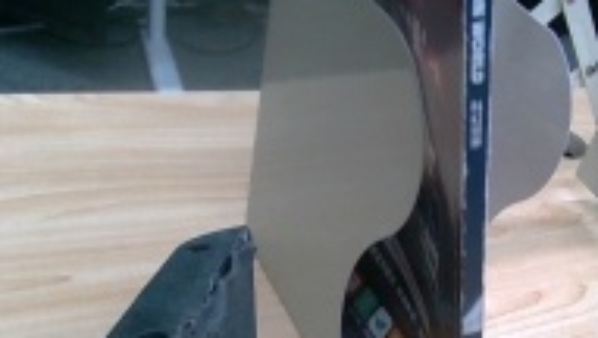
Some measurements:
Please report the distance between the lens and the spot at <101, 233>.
Around 369 mm.
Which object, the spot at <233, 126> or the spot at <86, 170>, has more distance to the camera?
The spot at <233, 126>.
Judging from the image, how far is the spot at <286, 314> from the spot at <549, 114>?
Around 159 mm.
